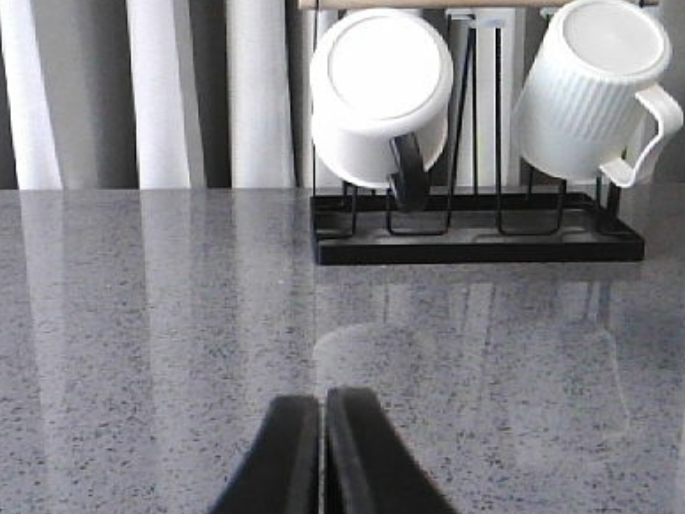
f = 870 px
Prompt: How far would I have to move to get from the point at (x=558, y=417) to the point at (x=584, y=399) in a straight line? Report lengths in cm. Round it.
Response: 2 centimetres

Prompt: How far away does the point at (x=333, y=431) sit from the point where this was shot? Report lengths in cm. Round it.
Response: 10 centimetres

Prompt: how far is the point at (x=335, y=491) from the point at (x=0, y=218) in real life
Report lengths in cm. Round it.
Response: 64 centimetres

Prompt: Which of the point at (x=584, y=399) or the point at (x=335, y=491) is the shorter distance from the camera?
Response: The point at (x=335, y=491)

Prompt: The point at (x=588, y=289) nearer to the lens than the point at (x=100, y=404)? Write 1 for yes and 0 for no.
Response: 0

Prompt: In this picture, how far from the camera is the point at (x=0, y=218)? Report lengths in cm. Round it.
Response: 67 centimetres

